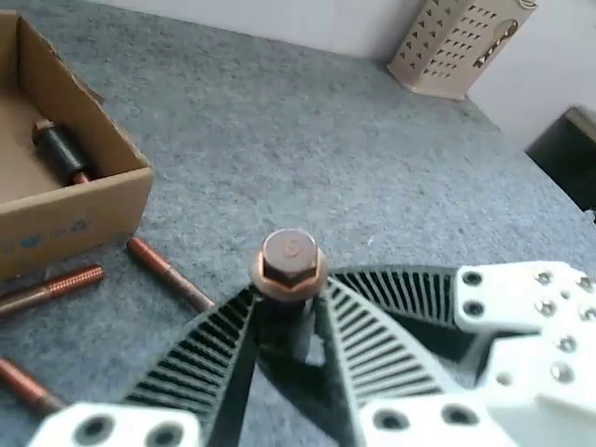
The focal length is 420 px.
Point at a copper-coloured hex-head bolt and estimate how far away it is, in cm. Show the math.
Location: (289, 267)
Edges: (275, 299), (308, 234)
Size in the image = sqrt((308 - 275)^2 + (299 - 234)^2) = 73 px
Physical size: about 1.9 cm
Distance from the camera = focal length * physical size / size in the image = 420 * 1.9 / 73 = 10.9 cm
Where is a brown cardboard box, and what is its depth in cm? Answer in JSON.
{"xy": [52, 221], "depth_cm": 19.1}
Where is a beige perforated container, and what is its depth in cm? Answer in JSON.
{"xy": [456, 36], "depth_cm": 58.3}
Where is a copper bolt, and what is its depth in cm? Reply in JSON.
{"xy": [155, 263], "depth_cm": 23.6}
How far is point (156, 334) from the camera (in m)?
0.217
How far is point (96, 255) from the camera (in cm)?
23.2
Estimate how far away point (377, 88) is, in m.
0.573
